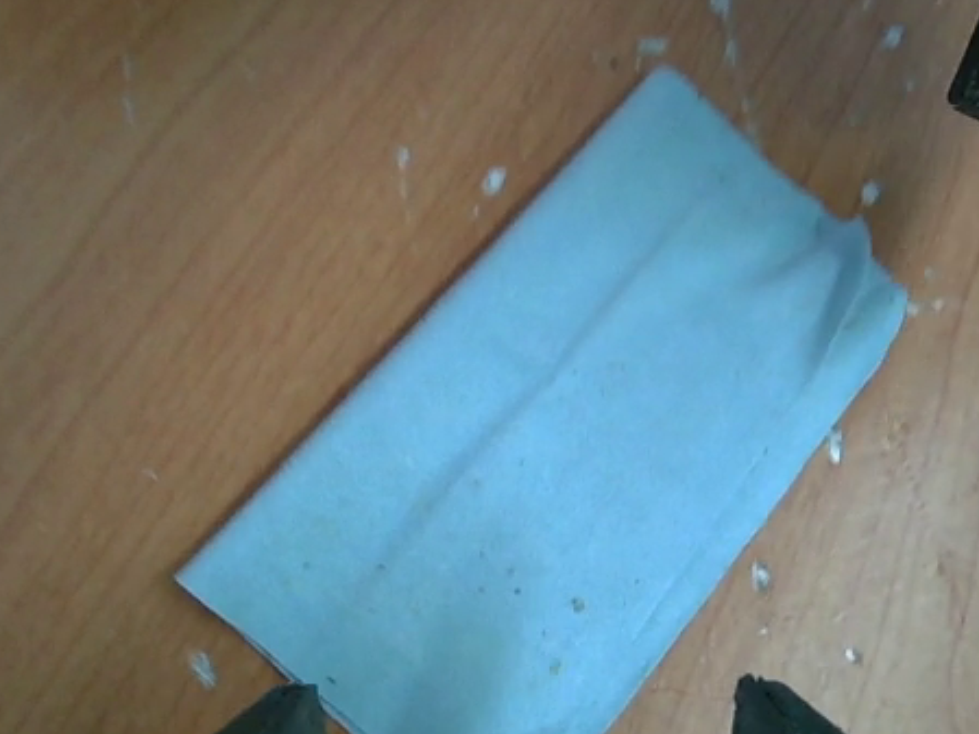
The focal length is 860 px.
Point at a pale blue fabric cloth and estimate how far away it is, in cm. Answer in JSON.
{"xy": [476, 558], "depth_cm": 14.8}
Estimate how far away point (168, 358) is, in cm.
15.1
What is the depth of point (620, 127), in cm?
17.3
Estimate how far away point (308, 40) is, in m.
0.170
